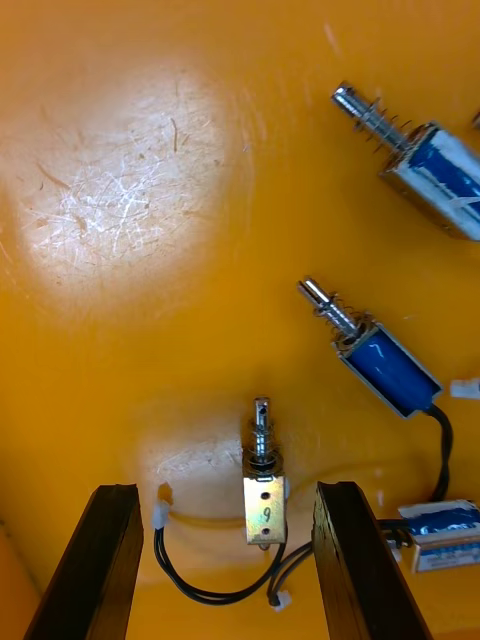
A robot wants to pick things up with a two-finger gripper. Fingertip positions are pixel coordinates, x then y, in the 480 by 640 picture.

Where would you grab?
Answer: [[346, 414], [453, 342]]

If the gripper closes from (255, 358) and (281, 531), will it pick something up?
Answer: No

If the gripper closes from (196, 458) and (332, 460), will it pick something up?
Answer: Yes

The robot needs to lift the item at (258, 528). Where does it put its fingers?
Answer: [[212, 461], [316, 458]]

